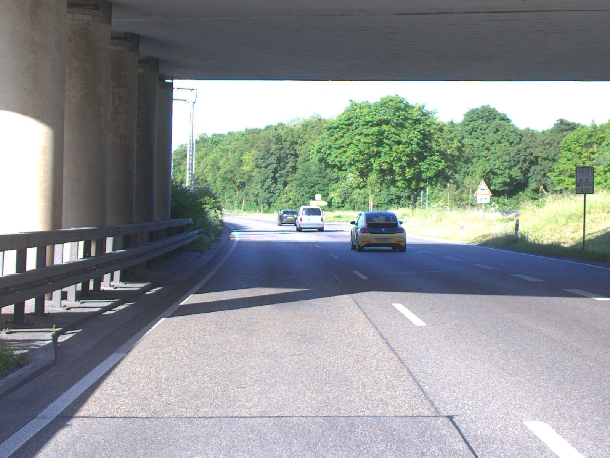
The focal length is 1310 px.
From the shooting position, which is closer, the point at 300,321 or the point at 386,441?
the point at 386,441

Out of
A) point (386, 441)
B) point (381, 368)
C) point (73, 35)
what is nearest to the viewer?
point (386, 441)

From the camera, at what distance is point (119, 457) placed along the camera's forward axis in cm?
827

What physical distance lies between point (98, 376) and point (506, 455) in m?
5.11

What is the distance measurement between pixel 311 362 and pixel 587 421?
4.30m

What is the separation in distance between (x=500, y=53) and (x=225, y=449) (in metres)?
23.7

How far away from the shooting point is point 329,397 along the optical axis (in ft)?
36.0

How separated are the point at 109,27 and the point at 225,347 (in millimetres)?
11859

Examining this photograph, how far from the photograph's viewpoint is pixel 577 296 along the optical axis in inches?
941

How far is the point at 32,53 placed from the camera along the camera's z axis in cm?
1985

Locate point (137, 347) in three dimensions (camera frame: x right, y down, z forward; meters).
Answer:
(-1.91, 1.34, 14.86)

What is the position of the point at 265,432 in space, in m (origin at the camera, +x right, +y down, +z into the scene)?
(-0.28, 1.43, 9.26)

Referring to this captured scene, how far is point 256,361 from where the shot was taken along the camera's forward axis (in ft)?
44.6

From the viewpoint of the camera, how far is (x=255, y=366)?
43.3 ft

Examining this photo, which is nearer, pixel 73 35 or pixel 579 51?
pixel 73 35

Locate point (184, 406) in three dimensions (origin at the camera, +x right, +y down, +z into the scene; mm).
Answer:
(-955, 1401, 10387)

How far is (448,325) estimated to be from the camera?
17827 mm

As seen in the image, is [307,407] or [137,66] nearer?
[307,407]

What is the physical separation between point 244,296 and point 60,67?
5.99 meters

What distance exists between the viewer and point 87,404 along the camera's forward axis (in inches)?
414

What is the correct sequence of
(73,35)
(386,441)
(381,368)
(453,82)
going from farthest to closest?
1. (453,82)
2. (73,35)
3. (381,368)
4. (386,441)

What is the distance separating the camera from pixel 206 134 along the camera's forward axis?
73.6 metres

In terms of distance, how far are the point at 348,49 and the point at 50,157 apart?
12913 millimetres
